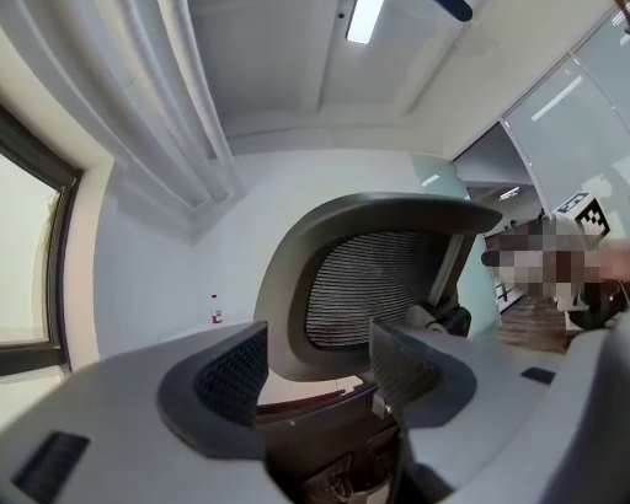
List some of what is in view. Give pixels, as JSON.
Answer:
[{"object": "pale curtain", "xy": [155, 81]}]

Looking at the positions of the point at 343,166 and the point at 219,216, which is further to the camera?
the point at 343,166

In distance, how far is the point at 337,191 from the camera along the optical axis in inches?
71.77

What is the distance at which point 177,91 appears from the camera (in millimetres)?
569

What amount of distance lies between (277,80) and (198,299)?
2468 mm

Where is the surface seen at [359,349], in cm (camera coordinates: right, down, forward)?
(4.2, 9.3, 16.3)

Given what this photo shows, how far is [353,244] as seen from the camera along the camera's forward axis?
139 mm

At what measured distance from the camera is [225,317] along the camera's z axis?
1474 mm

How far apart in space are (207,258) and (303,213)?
38.70 inches

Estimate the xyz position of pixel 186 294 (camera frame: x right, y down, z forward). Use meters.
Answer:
(-1.027, 0.358, 1.316)

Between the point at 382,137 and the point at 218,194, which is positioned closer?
the point at 218,194

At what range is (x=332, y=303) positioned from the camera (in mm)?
157

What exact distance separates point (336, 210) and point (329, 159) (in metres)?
2.063

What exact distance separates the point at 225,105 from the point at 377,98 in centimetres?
213.4

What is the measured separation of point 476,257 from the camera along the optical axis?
1.829m

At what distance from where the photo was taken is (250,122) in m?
1.969

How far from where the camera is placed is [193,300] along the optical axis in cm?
141.1

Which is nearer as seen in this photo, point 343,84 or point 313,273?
point 313,273
